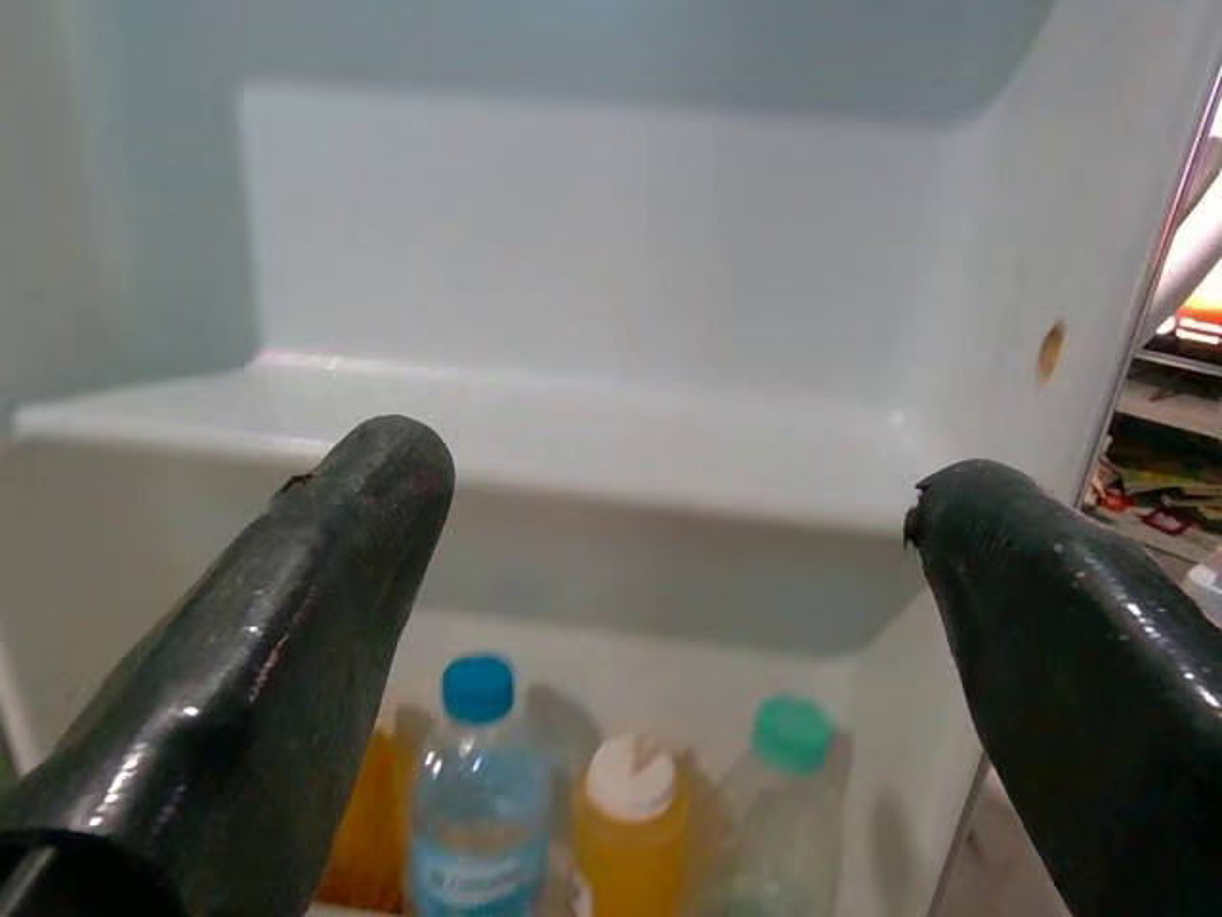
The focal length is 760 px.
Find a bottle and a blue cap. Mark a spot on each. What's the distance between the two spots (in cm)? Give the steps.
Bottle: pixel (478, 854), depth: about 28.0 cm
Blue cap: pixel (478, 682), depth: about 27.3 cm
Difference across the image: about 6.6 cm
Depth difference = 28.0 - 27.3 = 0.7 cm
Total distance = sqrt(difference across the image^2 + depth difference^2) = sqrt(6.6^2 + 0.7^2) = 6.6 cm
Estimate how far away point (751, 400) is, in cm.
24.8
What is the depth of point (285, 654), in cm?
6.1
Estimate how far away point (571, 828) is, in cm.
30.0
